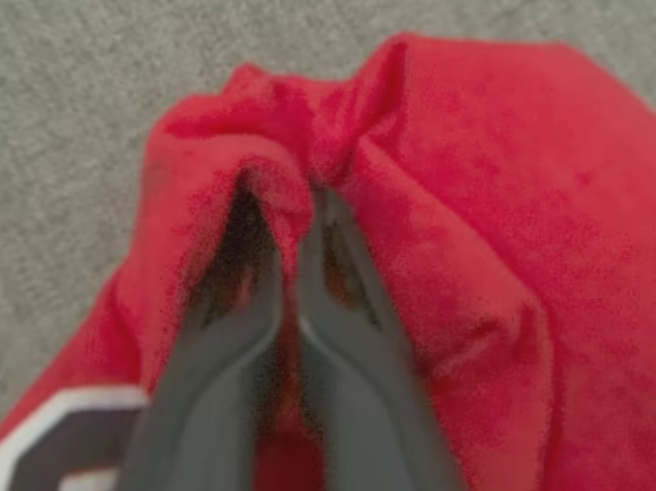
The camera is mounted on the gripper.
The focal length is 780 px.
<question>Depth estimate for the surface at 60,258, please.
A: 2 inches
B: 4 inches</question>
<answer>B</answer>
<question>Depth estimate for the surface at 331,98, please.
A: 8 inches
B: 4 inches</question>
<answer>B</answer>
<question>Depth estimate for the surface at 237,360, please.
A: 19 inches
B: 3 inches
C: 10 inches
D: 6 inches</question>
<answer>B</answer>
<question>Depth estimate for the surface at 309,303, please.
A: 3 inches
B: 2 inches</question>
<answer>A</answer>
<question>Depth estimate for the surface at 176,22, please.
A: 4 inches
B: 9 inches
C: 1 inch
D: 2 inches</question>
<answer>A</answer>
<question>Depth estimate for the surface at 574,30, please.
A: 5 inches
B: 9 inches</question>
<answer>A</answer>
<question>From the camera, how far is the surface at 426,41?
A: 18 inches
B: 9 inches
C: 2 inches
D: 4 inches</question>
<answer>D</answer>
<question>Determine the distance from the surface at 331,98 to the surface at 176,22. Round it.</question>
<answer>1 inch</answer>
